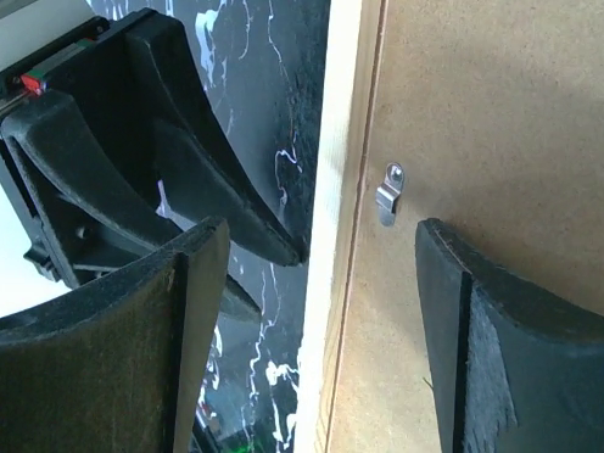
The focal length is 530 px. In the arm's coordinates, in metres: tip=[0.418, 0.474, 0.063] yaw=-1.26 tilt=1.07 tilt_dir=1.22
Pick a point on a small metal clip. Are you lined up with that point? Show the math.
Small metal clip: at (390, 190)
Spot straight below the gripper: (385, 209)
Error right in the image ≈ 0.003 m
Error up in the image ≈ 0.007 m
Image right, in the arm's axes = (cos(yaw), sin(yaw)) = (cos(-1.26), sin(-1.26)) = (0.306, -0.952)
Image up, in the arm's axes = (-sin(yaw), cos(yaw)) = (0.952, 0.306)
Move = error right * image right + error up * image up = 0.003 * (0.306, -0.952) + 0.007 * (0.952, 0.306) = (0.008, -0.001) m
New position = tip + move = (0.418, 0.474) + (0.008, -0.001) = (0.426, 0.473) m
Length of the move = sqrt(0.008^2 + (-0.001)^2) = 0.008 m
Lined up (within 0.02 m)? 0.008 < 0.02, so yes
